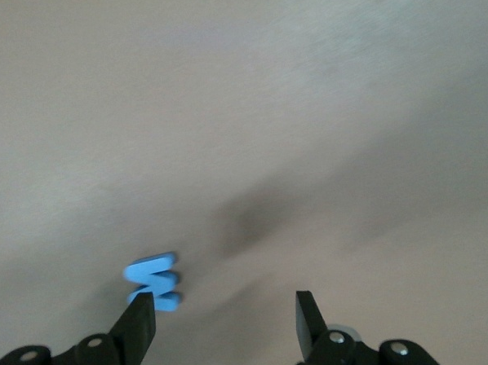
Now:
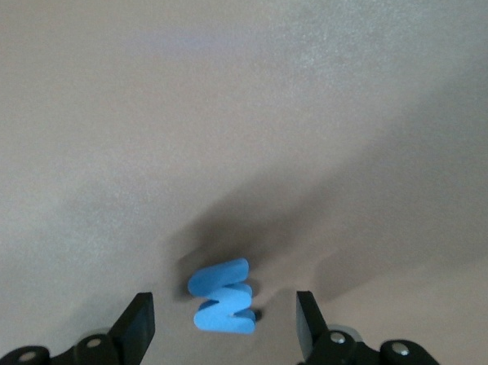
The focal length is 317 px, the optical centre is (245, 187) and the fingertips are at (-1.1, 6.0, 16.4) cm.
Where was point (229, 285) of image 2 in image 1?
[156, 273]
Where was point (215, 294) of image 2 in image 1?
[146, 280]
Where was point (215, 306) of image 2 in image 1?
[146, 289]
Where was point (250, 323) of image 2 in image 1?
[172, 303]
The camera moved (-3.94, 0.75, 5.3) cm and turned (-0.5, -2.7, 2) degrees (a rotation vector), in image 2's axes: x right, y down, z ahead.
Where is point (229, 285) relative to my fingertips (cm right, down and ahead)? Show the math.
Same point in image 1: (156, 273)
Lens distortion: small
Without the rotation = (156, 273) rotated by (0.5, 2.7, -2) degrees = (175, 272)
Shift in x = 175 - 229 = -54 px
Pixels from centre = 175 - 245 = -70 px
Depth = (focal length * move right - pixels from centre * move ahead) / shift = (317 * (-3.94) - (-70) * 5.3) / (-54) = (-1248.98 - (-371)) / (-54) = -877.98 / (-54) = 16.3 cm
Right of the camera = (x - centre x) * depth / focal length = (229 - 245) * 16.3 / 317 = -0.8 cm
Down from the camera = (y - centre y) * depth / focal length = (285 - 187) * 16.3 / 317 = 5.0 cm
Offset = (right, down, depth) - fingertips = (-0.8, 5.0, 16.3) - (-1.1, 6.0, 16.4) = (0.3, -1.0, -0.1) cm
Between the fingers? yes
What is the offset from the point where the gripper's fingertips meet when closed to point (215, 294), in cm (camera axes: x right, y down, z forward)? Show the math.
Same point in image 1: (146, 280)
Lens distortion: small
Without the rotation = (146, 280) rotated by (0.5, 2.7, -2) degrees = (166, 279)
Shift in x = 166 - 215 = -49 px
Pixels from centre = 166 - 245 = -79 px
Depth = (focal length * move right - pixels from centre * move ahead) / shift = (317 * (-3.94) - (-79) * 5.3) / (-49) = (-1248.98 - (-418.7)) / (-49) = -830.28 / (-49) = 16.9 cm
Right of the camera = (x - centre x) * depth / focal length = (215 - 245) * 16.9 / 317 = -1.6 cm
Down from the camera = (y - centre y) * depth / focal length = (294 - 187) * 16.9 / 317 = 5.7 cm
Offset = (right, down, depth) - fingertips = (-1.6, 5.7, 16.9) - (-1.1, 6.0, 16.4) = (-0.5, -0.3, 0.5) cm
Between the fingers? maybe
